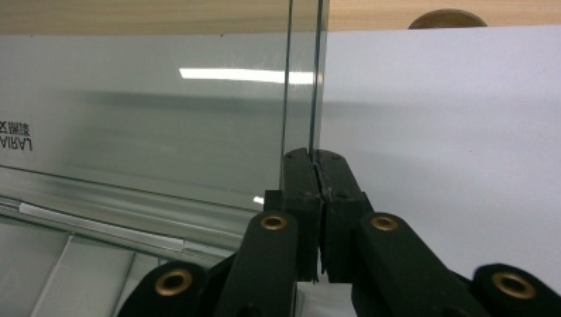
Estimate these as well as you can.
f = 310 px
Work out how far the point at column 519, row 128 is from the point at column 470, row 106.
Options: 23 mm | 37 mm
23 mm
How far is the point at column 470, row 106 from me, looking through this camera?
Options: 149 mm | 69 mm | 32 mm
149 mm
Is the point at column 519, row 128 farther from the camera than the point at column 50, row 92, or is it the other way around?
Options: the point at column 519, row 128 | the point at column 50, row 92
the point at column 50, row 92
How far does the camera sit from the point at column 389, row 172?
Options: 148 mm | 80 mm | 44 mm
148 mm
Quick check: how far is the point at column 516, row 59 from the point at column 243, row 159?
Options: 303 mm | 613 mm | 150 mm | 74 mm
150 mm
